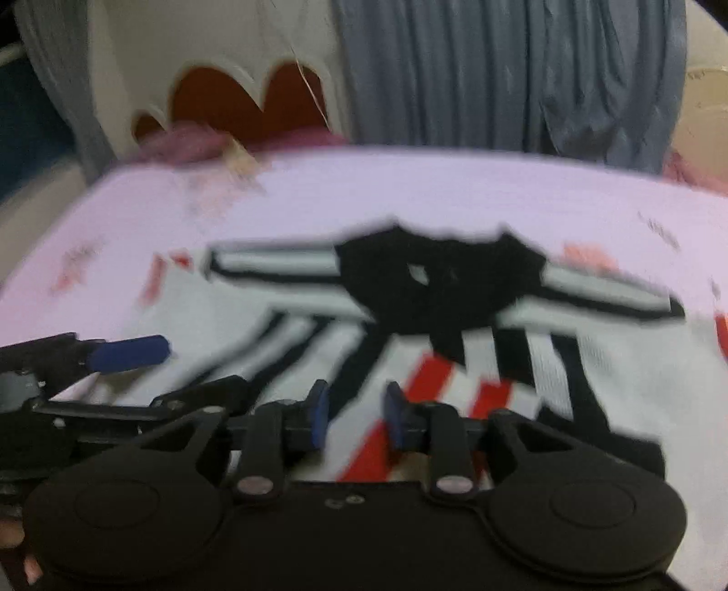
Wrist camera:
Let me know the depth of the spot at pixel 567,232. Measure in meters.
0.255 meters, roughly.
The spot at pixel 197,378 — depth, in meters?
Approximately 0.196 meters.
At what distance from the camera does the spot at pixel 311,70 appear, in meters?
I'd say 1.218 meters.
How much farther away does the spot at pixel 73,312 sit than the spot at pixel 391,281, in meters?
The spot at pixel 73,312 is 0.046 meters farther back.
